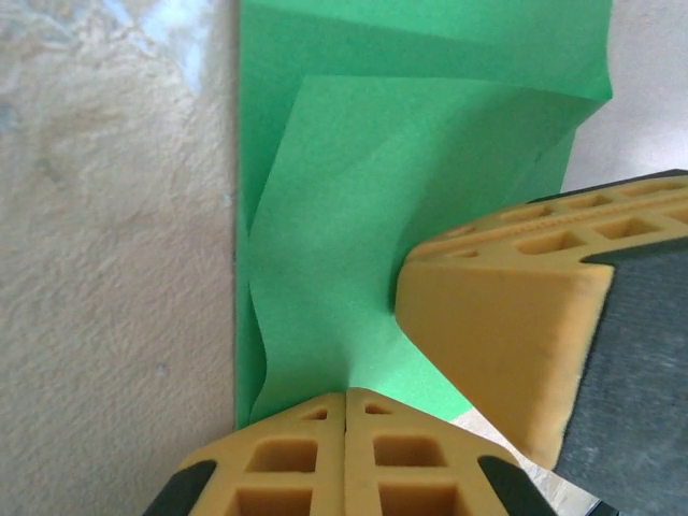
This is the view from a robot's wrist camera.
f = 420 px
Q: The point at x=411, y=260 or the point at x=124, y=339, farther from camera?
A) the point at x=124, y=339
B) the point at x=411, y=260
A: B
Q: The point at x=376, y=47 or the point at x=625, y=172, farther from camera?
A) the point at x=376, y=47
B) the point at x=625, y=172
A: B
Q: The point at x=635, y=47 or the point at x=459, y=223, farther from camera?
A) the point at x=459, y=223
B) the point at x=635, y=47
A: B
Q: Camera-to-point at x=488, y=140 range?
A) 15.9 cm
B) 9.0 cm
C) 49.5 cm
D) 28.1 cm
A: B
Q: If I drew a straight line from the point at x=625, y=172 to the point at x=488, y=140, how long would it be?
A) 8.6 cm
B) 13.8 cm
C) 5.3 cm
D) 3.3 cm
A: A
